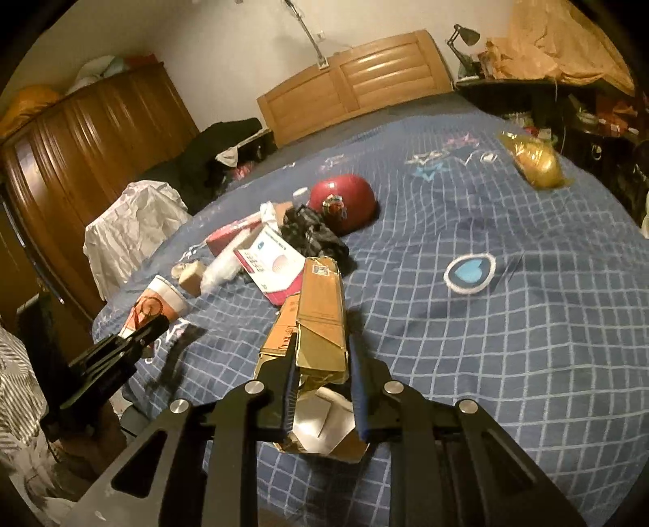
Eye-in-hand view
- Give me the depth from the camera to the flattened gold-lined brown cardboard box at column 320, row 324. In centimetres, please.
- About 11.8 cm.
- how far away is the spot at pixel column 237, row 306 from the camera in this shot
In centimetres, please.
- I'd estimate 26.8 cm.
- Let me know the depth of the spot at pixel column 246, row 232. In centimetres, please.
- Looks like 36.1 cm.
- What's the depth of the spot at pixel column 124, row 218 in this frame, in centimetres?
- I'd say 115.6 cm.
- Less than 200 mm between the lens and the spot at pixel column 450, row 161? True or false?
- false
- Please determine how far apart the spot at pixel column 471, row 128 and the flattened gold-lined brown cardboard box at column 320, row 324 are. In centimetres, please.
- Around 58.3 cm, point to point.
